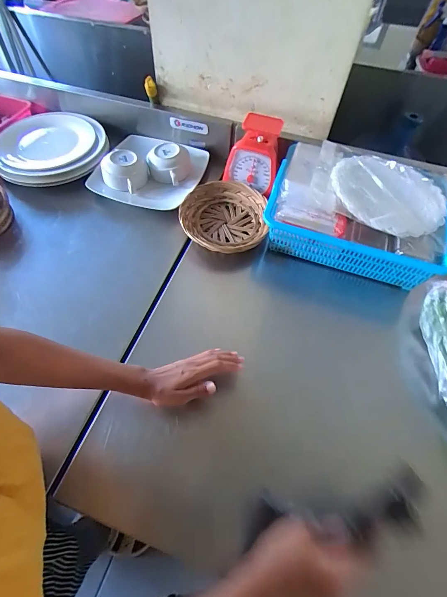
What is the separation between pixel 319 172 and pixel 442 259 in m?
0.272

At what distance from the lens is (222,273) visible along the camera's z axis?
2.249 feet

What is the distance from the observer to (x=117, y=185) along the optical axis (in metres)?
0.738

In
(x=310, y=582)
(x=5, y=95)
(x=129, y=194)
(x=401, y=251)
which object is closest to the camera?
(x=310, y=582)

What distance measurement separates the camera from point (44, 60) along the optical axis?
1.394 m

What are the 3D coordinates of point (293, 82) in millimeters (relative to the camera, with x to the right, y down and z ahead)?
(142, -440, 647)

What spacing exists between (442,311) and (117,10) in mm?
1774

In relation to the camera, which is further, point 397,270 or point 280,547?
point 397,270

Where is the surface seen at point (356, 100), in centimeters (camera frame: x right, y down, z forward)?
(39.1, -58.7, 94.6)

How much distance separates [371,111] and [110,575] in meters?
1.638

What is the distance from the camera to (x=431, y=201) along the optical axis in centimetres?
62.0

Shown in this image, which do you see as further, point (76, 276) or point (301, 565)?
point (76, 276)

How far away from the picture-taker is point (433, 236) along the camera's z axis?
58.1 cm

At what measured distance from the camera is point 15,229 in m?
0.682

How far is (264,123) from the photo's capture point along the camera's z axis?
2.190 ft

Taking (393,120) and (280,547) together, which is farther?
(393,120)

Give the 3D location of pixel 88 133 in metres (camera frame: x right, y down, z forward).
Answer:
(-0.385, -0.469, 0.891)

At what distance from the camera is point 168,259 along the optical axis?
2.087 ft

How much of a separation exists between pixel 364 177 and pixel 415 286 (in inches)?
9.17

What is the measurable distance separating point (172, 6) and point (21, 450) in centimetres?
81.5

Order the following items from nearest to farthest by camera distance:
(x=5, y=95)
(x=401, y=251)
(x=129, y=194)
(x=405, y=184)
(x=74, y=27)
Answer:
(x=401, y=251) → (x=405, y=184) → (x=129, y=194) → (x=5, y=95) → (x=74, y=27)

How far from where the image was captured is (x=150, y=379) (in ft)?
1.511

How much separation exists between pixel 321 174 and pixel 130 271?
42.2cm
